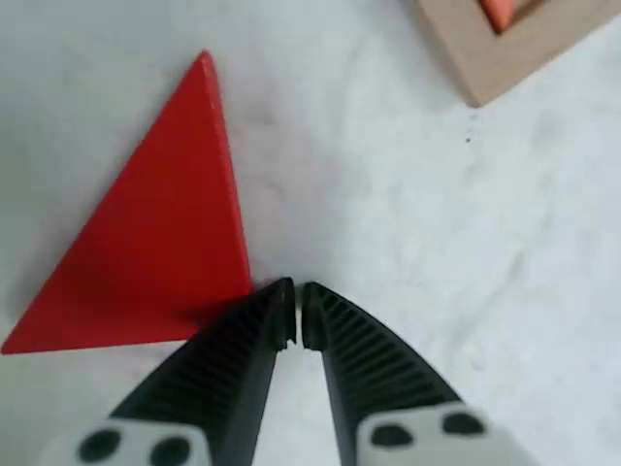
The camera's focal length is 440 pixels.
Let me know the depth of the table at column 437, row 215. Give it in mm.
about 124 mm

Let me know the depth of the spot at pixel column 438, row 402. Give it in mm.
about 84 mm

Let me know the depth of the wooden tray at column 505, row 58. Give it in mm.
about 101 mm

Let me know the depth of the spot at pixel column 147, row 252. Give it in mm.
about 125 mm

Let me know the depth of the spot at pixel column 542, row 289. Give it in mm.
about 130 mm

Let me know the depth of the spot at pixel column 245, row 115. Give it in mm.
about 117 mm

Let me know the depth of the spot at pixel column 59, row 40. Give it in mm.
about 113 mm

